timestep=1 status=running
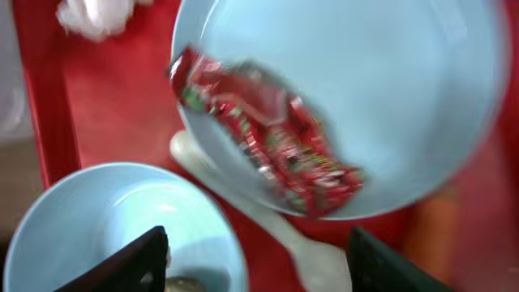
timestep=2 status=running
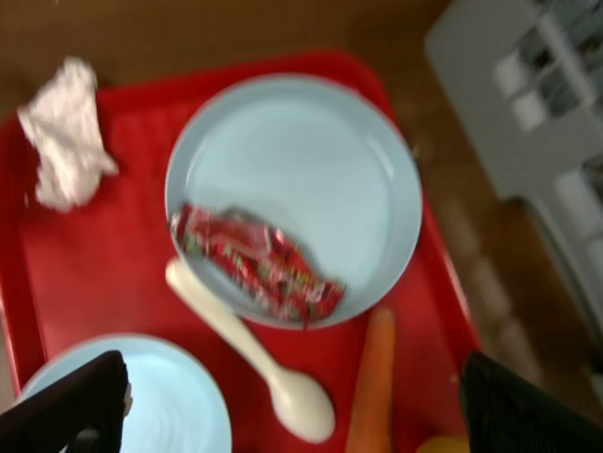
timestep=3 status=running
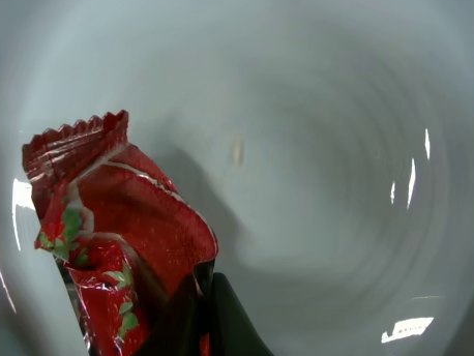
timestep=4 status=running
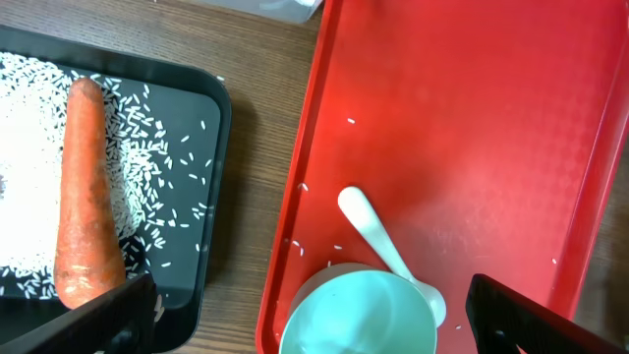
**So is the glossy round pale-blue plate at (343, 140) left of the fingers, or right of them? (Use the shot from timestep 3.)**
right

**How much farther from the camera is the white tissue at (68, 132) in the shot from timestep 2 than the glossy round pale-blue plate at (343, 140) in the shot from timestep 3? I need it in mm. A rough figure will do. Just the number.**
169

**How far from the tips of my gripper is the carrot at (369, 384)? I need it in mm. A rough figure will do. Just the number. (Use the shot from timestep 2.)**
196

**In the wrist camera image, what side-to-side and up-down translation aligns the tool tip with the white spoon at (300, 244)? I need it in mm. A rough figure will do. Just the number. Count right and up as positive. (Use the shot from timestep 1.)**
(+28, -67)

